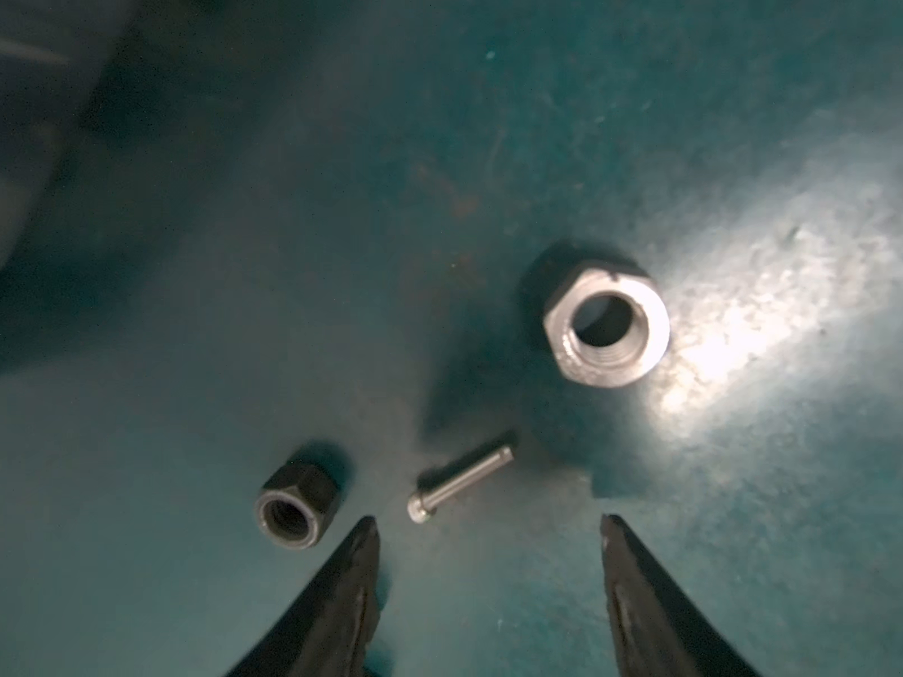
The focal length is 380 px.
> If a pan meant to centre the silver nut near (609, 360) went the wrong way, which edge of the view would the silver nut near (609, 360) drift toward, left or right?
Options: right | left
right
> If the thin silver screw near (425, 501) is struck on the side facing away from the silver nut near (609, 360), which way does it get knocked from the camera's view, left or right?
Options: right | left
right
